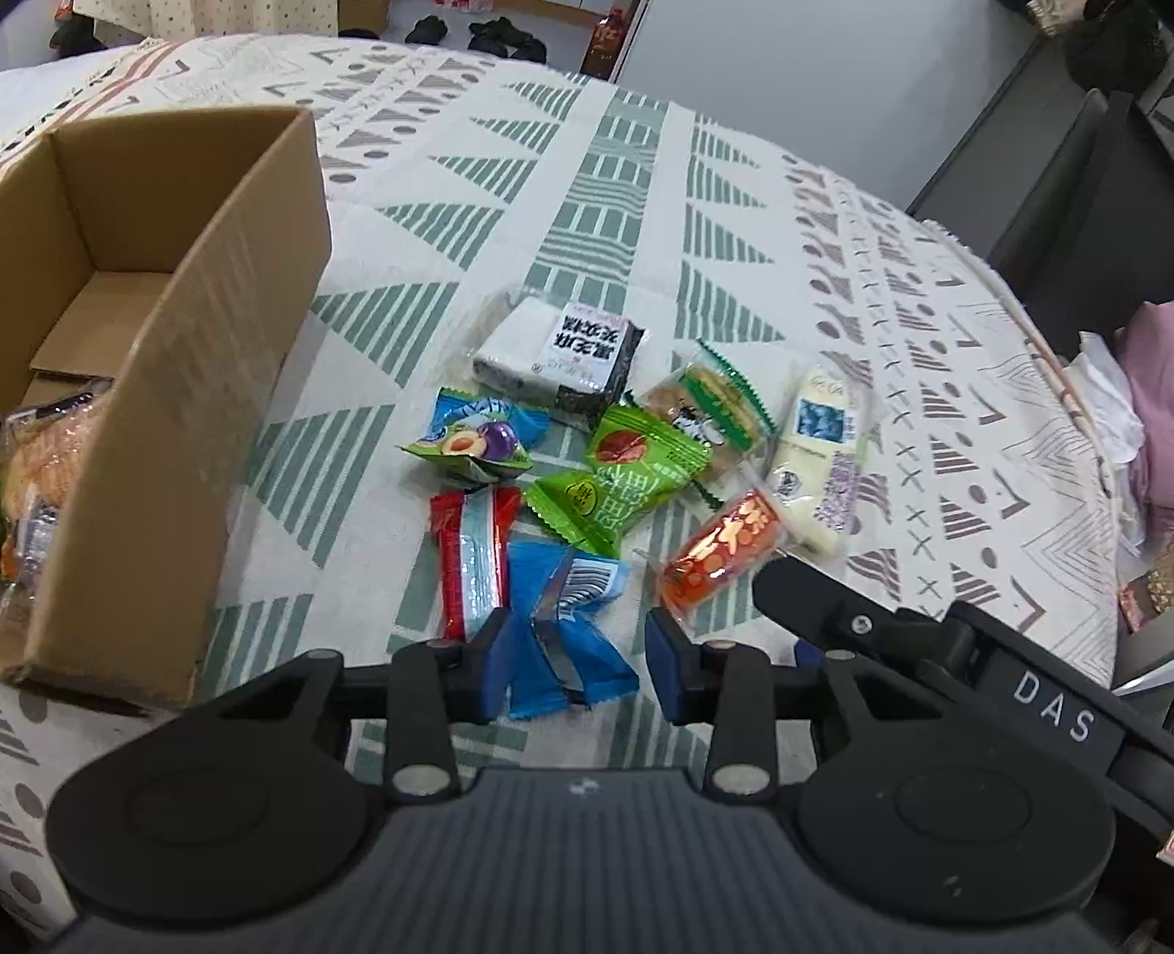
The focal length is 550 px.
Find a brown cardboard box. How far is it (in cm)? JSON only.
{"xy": [165, 246], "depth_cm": 18.5}
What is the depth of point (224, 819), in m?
0.044
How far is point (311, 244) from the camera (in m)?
0.181
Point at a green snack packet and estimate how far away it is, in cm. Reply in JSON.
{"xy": [637, 455], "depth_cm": 20.1}
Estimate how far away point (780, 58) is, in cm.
101.3
